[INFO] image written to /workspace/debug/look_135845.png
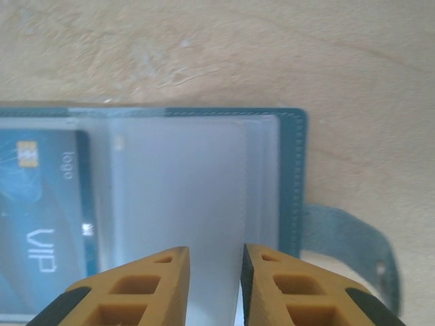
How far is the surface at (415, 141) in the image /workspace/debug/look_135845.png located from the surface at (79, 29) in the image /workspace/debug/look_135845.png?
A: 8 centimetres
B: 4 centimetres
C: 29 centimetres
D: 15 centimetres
D: 15 centimetres

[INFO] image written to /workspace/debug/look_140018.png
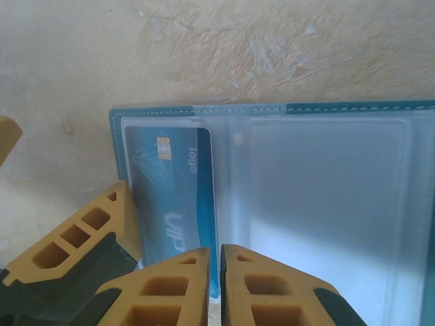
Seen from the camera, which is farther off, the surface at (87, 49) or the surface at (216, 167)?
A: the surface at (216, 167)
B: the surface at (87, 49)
B: the surface at (87, 49)

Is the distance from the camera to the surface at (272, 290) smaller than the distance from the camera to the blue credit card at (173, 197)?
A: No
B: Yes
B: Yes

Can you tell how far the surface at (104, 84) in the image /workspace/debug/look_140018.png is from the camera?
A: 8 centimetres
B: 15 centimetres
B: 15 centimetres

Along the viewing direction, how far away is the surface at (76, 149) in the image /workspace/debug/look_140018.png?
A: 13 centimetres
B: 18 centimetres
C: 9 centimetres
B: 18 centimetres

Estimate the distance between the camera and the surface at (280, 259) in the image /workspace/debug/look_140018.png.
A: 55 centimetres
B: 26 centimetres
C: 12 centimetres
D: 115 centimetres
C: 12 centimetres

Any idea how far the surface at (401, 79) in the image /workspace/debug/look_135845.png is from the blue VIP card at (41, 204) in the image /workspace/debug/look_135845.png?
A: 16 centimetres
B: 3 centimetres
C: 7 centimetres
A: 16 centimetres

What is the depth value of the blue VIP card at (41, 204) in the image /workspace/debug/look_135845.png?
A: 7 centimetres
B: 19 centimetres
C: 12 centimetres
C: 12 centimetres

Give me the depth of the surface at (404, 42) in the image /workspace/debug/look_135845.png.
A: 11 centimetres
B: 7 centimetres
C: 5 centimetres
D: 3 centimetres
A: 11 centimetres

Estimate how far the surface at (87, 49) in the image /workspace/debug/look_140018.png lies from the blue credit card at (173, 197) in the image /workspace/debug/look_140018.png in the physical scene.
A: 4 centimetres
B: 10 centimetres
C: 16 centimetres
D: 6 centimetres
B: 10 centimetres

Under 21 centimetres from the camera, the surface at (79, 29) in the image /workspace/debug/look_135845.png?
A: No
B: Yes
B: Yes

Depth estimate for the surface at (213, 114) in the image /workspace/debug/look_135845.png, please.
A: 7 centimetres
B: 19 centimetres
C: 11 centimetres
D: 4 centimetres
C: 11 centimetres

